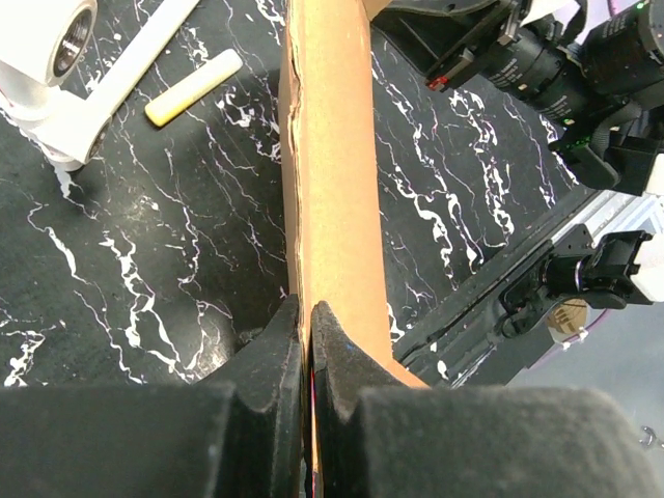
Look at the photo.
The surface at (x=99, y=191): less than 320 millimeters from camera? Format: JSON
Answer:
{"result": false}
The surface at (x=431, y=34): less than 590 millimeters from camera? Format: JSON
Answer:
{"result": true}
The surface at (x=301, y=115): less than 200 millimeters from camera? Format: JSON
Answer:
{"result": true}
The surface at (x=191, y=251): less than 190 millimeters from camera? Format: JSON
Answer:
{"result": false}
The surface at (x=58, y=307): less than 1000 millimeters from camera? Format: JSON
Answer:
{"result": true}
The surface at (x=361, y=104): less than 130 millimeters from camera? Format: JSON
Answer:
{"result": false}
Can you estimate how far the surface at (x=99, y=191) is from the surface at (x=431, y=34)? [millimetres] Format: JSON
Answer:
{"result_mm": 334}
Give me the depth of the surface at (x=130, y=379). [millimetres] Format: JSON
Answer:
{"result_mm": 428}
